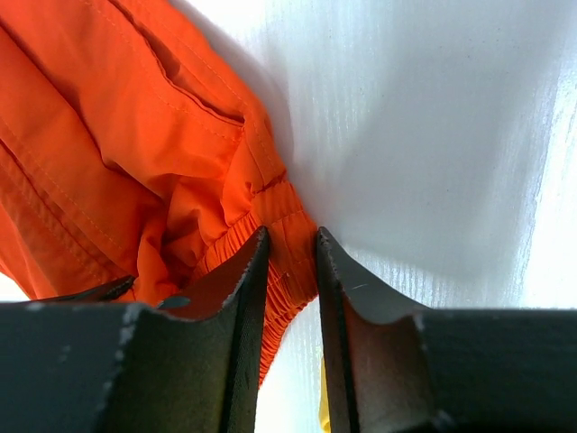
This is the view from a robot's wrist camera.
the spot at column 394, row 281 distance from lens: 14cm.
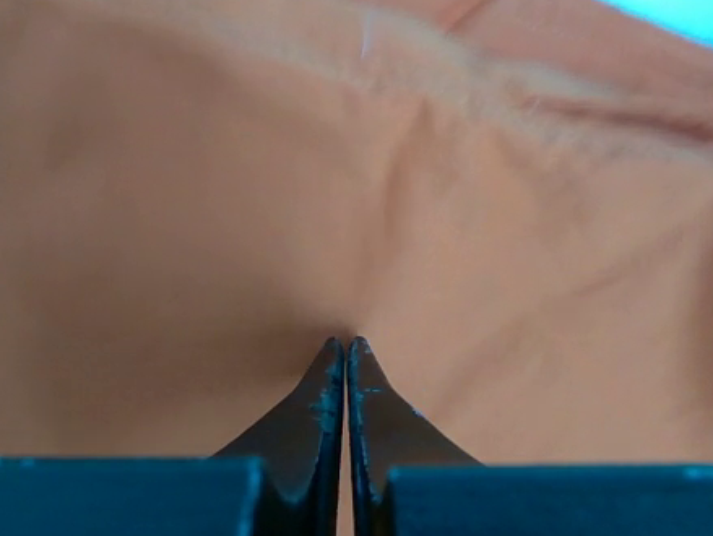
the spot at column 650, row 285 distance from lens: 19cm.
